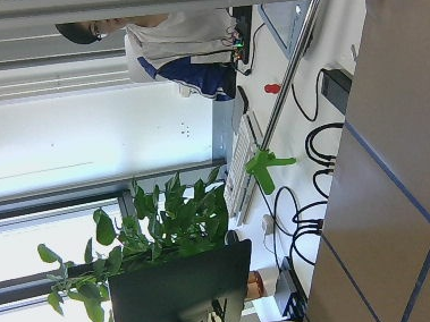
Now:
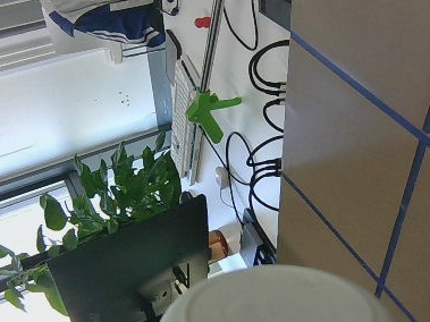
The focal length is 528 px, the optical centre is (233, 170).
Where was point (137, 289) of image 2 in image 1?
[178, 314]
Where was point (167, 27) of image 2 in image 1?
[238, 84]
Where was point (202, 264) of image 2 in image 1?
[238, 301]
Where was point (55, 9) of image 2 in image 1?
[142, 55]
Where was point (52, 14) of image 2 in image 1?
[140, 58]
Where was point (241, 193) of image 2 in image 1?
[283, 242]
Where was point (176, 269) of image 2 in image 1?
[215, 302]
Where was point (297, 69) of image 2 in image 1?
[346, 151]
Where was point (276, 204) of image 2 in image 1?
[313, 259]
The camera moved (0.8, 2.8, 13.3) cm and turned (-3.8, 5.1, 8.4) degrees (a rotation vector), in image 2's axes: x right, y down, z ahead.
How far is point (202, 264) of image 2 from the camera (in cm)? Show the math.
Match in image 1: (238, 301)
Lens distortion: small
Corrected for the turn = (238, 301) rotated by (3.8, -5.1, -8.4) degrees = (208, 266)
Shift in x = 208 − 202 = 6 px, too small to triangulate
Depth by eye ≈ 116.7 cm
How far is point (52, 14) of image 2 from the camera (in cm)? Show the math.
Match in image 1: (140, 58)
Lens distortion: small
Corrected for the turn = (140, 58) rotated by (3.8, -5.1, -8.4) degrees = (70, 37)
Shift in y = 37 − 14 = 23 px
Pixels from centre = 37 − 170 = -133 px
Depth = (focal length × move down − pixels from centre × move ahead) ÷ shift = (528 × 2.8 − (-133) × 13.3) ÷ 23 = (1478.4 − (-1768.9)) ÷ 23 = 3247.3 ÷ 23 = 141.2 cm
